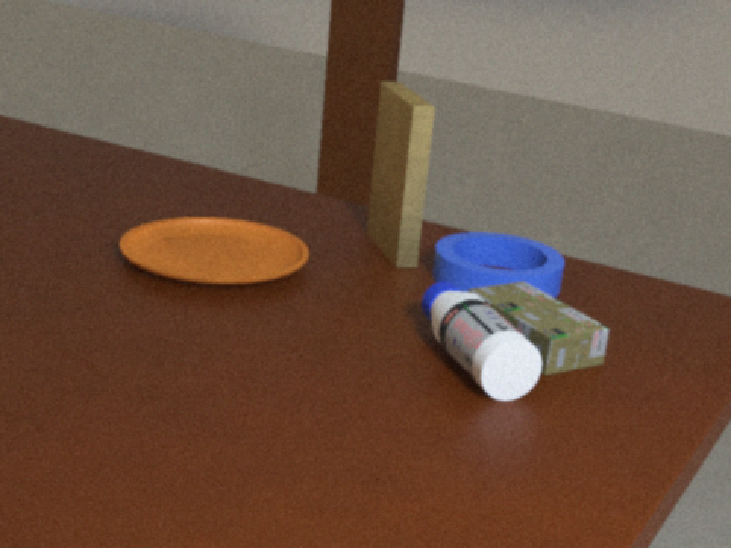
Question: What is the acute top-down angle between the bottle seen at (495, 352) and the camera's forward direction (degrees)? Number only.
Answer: 21

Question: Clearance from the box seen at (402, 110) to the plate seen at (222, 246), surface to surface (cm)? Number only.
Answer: 7.0

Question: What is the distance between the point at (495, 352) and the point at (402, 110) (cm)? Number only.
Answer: 28.1

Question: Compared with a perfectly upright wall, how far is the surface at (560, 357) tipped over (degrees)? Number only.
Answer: 0

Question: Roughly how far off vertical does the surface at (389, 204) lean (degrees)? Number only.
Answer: 0

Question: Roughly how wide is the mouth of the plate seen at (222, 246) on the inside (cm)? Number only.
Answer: 13.8

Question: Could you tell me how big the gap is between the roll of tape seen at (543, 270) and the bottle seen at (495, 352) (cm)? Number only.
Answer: 6.1

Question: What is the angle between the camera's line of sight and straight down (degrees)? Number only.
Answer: 70

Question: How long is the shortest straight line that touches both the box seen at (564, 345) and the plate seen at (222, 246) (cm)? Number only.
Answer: 13.9

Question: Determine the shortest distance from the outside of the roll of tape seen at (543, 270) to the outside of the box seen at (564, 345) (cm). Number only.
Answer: 2.1

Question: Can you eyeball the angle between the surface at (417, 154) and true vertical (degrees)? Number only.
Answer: 0

